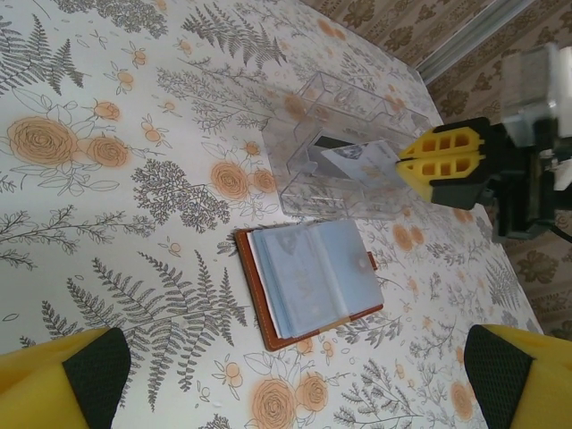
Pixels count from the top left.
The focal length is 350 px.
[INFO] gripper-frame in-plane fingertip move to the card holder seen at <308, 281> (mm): 15 to the right and 121 down
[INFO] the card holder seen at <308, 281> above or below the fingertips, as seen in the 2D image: above
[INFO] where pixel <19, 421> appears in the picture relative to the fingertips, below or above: below
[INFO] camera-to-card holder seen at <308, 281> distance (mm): 316
